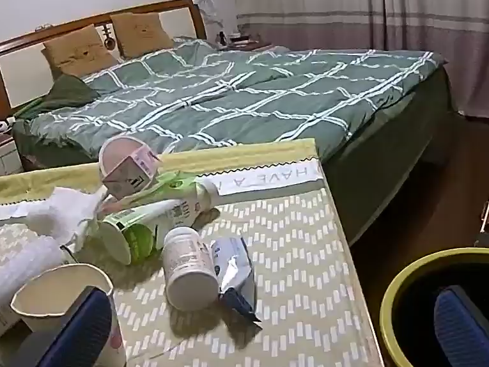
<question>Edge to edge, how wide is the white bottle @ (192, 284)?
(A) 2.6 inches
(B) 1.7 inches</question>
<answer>B</answer>
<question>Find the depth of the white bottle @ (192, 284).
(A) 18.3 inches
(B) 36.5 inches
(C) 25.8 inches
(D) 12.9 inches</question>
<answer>D</answer>
